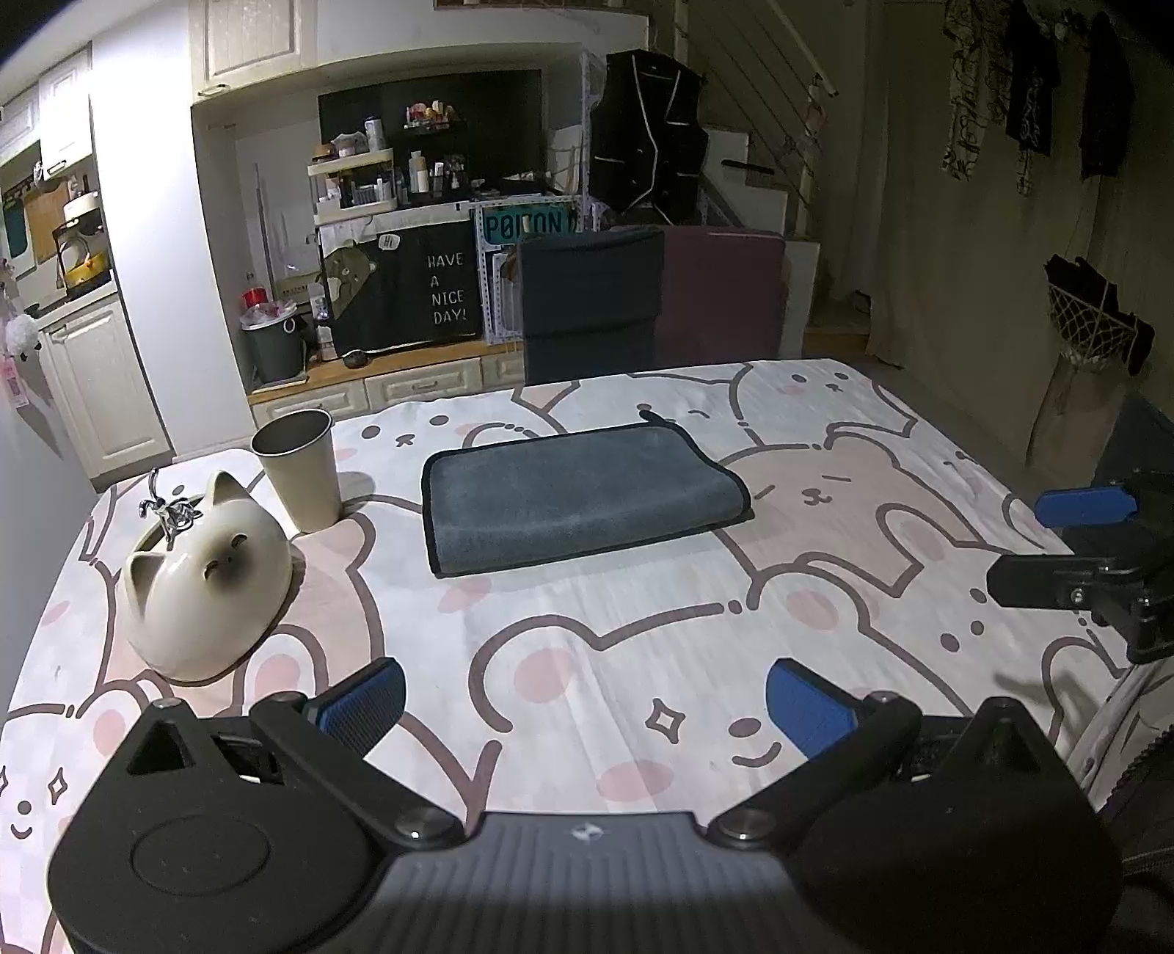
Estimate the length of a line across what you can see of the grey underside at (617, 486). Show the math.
Actual size: about 28.4 cm
Edge pixels: (431, 517), (722, 470)
Size in the image = sqrt((722 - 431)^2 + (517 - 470)^2) = 295 px
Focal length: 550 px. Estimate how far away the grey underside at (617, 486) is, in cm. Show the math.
Distance from the camera = focal length * actual size / size in the image = 550 * 28.4 / 295 = 52.9 cm
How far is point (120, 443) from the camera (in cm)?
176.2
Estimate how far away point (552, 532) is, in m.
0.468
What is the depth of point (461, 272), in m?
1.939
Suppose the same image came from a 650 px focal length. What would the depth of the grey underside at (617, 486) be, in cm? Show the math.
Distance from the camera = focal length * actual size / size in the image = 650 * 28.4 / 295 = 62.6 cm
